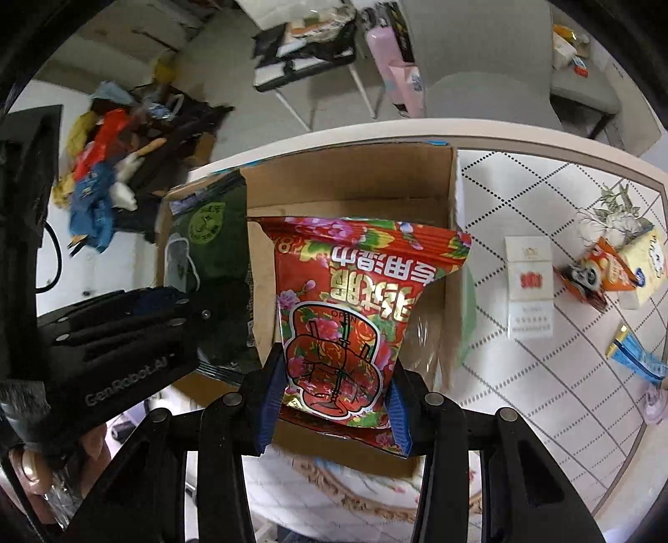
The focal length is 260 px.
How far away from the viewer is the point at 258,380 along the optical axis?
0.295 ft

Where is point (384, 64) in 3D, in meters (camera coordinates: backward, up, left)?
(-0.626, 0.745, -0.181)

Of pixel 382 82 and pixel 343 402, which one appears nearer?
pixel 343 402

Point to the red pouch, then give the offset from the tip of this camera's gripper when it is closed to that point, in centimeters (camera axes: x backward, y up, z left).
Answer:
(355, 309), offset (3.5, 2.7, -0.8)

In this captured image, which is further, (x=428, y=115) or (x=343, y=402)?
(x=428, y=115)

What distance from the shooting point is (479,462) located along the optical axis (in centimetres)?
21.7

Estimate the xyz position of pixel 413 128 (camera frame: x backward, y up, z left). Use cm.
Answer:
(-25.9, 18.9, -9.9)

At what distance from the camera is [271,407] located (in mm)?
84

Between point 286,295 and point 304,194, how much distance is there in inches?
8.12

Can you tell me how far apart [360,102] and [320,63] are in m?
0.436

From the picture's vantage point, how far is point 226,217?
0.122 meters

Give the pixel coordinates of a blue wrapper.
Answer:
(638, 355)

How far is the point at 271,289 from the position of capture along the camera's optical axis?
32.5cm

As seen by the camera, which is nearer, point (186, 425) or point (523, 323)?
point (186, 425)

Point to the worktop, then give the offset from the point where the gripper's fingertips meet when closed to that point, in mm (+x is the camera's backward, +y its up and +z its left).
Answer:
(542, 200), offset (-71, 128, -231)

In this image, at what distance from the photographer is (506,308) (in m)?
0.221

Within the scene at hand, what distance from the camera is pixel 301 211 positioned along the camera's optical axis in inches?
12.07

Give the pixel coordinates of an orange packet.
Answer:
[592, 275]

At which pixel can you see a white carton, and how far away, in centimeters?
[528, 287], 21.0 centimeters

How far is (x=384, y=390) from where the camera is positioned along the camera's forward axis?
9.9 centimetres

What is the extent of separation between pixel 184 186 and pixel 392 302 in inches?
11.39

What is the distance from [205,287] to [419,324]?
20.4 centimetres
